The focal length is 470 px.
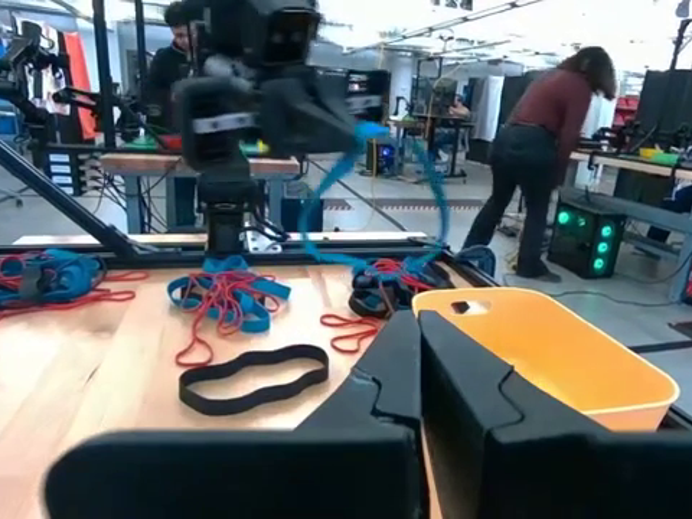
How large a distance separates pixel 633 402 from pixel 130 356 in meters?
0.452

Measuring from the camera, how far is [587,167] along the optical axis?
3376 millimetres

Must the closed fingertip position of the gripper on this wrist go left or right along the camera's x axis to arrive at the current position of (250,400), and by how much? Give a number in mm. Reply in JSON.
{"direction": "left", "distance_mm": 97}

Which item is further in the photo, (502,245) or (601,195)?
(502,245)

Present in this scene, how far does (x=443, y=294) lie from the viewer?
46.4 centimetres

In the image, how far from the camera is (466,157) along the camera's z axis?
5658mm

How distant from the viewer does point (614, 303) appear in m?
2.868

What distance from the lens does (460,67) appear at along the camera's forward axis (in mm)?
5138

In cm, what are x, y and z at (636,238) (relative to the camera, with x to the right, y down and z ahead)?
(222.1, -15.9, 347.9)

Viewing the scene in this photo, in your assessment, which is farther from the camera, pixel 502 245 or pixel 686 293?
pixel 502 245

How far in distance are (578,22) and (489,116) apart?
125.8cm

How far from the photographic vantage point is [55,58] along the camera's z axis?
6.557 feet

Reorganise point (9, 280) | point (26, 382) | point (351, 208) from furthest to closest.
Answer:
point (351, 208) > point (9, 280) > point (26, 382)

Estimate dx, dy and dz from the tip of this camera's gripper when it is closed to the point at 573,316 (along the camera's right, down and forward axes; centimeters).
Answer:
(19.5, 3.4, 31.5)

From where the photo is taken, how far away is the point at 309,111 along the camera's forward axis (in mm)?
341

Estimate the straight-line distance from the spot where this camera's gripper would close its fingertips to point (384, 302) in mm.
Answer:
482

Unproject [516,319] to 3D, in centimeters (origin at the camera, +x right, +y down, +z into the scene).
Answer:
(17.6, 6.2, 47.6)

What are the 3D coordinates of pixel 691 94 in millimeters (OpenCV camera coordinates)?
(2551, -1219, 3329)

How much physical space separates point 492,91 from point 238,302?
5306 mm

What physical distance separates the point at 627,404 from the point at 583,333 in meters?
0.071

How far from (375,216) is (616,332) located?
7.257 ft

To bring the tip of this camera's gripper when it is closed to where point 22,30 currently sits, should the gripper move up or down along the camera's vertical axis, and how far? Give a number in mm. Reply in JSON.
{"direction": "up", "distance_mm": 941}

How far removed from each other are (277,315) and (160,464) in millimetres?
551

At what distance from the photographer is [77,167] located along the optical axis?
1982mm

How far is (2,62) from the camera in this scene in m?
1.616

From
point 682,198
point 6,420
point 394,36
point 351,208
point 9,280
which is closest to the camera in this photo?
point 6,420

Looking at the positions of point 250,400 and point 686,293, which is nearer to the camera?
point 250,400
